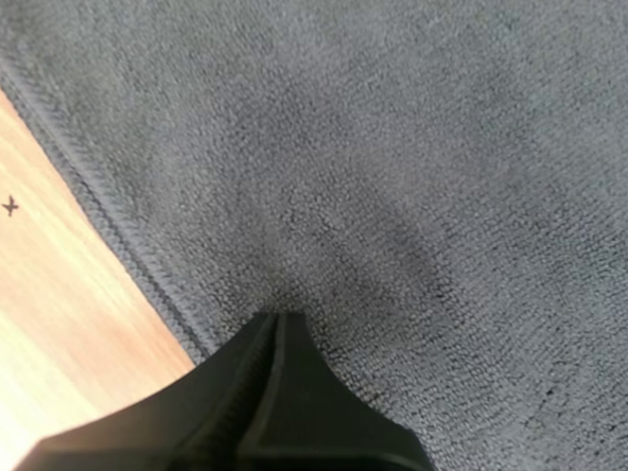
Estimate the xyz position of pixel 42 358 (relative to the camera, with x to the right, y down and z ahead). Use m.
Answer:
(-0.074, 0.033, 0.113)

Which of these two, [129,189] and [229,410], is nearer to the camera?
[229,410]

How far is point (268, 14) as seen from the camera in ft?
0.36

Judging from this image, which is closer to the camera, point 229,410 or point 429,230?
point 229,410

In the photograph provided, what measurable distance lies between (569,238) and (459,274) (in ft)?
0.11

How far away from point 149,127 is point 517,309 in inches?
4.55

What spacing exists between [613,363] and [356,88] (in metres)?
0.11

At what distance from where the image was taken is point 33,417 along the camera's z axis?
11.4 cm

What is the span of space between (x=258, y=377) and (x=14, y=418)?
77 mm

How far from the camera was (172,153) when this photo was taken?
0.11 meters

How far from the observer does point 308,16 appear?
0.11m

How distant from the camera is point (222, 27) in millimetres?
111

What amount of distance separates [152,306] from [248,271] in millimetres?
28

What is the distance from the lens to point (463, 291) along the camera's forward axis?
0.12 meters

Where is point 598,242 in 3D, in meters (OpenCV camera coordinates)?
(0.083, 0.002, 0.117)

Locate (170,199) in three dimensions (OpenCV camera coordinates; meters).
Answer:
(-0.039, -0.010, 0.112)

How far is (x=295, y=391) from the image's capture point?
0.07 m

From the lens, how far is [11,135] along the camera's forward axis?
4.38 inches

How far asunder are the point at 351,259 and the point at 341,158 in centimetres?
2.8

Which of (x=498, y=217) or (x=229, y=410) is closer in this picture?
(x=229, y=410)

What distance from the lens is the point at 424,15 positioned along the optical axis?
0.11m
